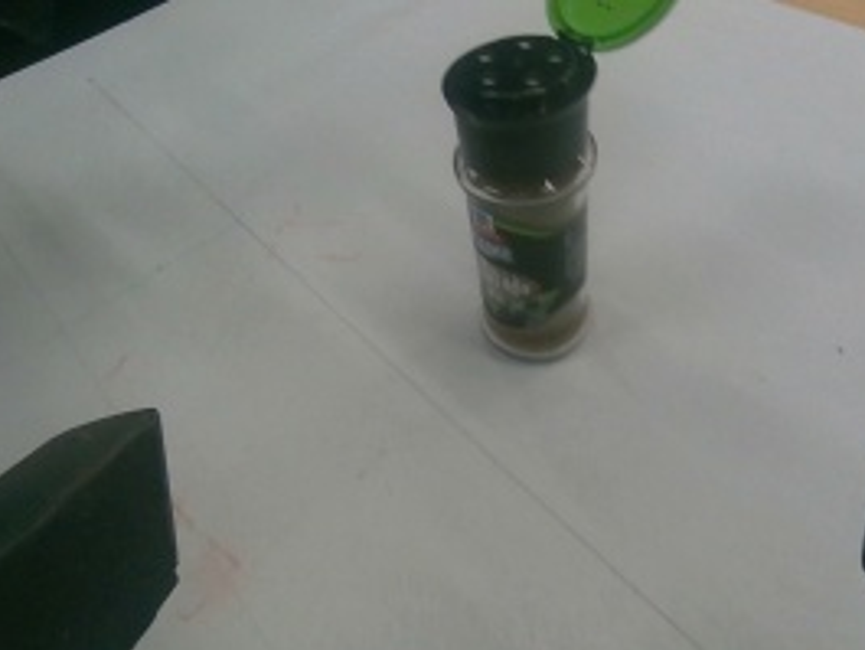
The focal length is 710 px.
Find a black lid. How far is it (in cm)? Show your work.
Pixel: (517, 86)
Endpoints: (452, 107), (585, 107)
Span in the image = 585 - 452 = 133 px
Physical span ~ 3.5 cm
Distance from the camera = focal length * physical span / span in the image = 710 * 3.5 / 133 = 18.7 cm
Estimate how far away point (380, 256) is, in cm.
30.7
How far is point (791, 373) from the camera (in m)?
0.24
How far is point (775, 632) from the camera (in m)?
0.20
